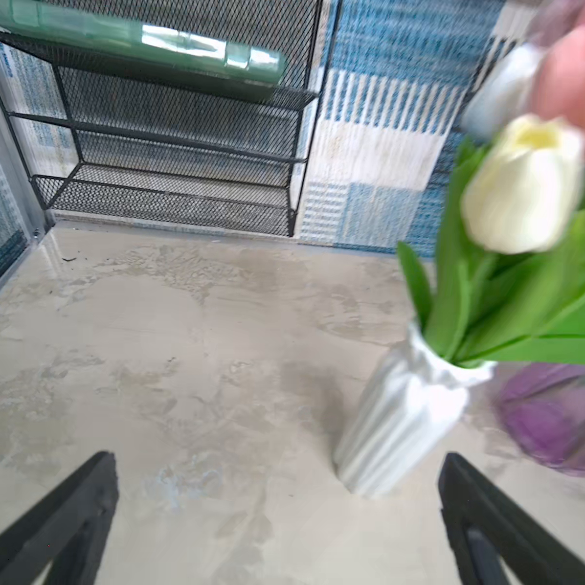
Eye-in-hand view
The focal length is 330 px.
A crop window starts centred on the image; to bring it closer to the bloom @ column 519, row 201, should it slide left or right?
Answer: right
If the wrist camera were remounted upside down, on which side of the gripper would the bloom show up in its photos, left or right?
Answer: left
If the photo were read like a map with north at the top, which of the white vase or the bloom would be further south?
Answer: the white vase
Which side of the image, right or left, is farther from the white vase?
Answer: left
